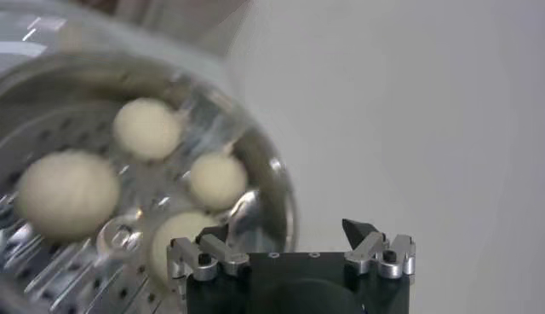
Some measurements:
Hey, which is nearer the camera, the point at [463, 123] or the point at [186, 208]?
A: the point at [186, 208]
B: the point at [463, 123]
A
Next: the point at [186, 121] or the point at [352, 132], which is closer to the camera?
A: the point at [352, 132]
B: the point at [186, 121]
B
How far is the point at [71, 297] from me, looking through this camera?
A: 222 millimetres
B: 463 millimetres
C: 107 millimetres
A
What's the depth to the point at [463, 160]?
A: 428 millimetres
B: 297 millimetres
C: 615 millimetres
A
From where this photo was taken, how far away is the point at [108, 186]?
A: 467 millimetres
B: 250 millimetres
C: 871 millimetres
B
